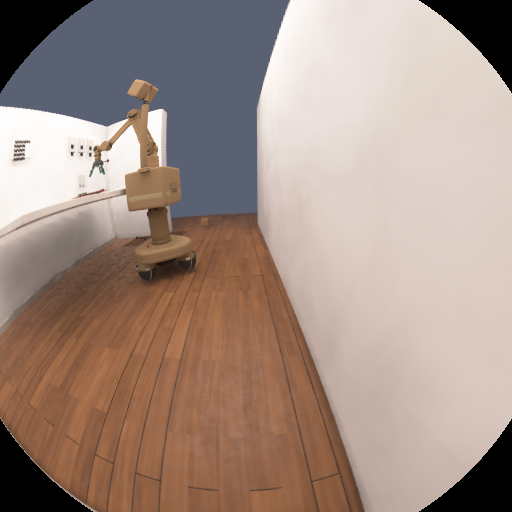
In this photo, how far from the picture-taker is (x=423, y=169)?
0.578 ft

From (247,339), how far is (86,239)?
2.535 metres

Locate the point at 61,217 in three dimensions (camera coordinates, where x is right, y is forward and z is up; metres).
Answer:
(-2.291, 1.235, 0.454)

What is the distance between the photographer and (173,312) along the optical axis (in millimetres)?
973

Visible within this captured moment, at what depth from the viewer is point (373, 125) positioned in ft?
0.853

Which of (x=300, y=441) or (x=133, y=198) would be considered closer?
(x=300, y=441)

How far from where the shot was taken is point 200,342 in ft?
2.565

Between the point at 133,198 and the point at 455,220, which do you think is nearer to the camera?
the point at 455,220

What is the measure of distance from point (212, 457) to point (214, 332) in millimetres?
601

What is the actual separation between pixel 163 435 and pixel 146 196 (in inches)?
51.80

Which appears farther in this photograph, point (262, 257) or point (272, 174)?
point (262, 257)

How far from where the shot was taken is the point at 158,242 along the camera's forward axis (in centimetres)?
129.0

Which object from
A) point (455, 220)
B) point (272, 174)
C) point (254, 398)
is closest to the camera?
point (455, 220)

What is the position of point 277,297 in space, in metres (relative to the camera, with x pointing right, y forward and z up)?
(0.136, 1.129, -0.262)

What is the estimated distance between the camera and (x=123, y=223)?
7.825 ft

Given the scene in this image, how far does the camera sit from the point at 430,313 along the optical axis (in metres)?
0.181

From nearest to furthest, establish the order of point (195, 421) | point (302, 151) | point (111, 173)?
1. point (195, 421)
2. point (302, 151)
3. point (111, 173)

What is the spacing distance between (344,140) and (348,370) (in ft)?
2.093

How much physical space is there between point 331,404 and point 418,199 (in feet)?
2.195

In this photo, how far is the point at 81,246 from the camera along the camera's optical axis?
1.632 m

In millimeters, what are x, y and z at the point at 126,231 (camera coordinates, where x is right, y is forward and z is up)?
(-2109, 2442, 399)

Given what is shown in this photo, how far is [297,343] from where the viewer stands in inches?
30.62

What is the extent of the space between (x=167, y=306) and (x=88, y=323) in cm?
59.1
